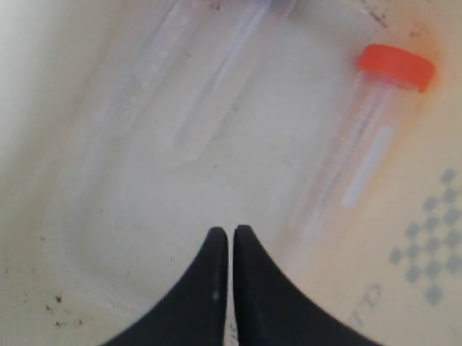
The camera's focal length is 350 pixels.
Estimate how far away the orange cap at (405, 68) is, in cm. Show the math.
True size ≈ 4.0 cm
Edges: (362, 52), (431, 78)
Size in pixels = √((431 − 362)² + (78 − 52)²) = 74 px
Distance from the camera = focal length × true size ÷ size in pixels = 350 × 4.0 ÷ 74 = 18.9 cm
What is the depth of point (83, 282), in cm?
22.0
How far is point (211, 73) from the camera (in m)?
0.19
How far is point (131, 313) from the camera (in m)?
0.22
